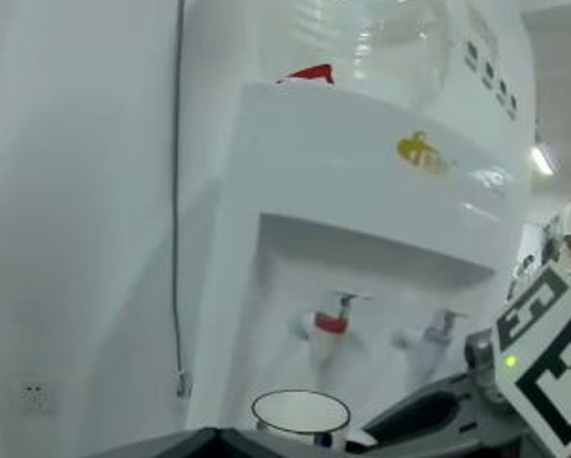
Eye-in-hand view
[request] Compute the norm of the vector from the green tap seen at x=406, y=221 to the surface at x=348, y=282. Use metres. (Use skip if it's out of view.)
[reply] skip
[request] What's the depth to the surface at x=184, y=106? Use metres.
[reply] 0.445 m
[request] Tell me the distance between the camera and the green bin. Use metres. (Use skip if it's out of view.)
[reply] skip
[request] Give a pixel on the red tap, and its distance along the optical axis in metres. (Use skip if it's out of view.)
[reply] x=329, y=315, 0.208 m
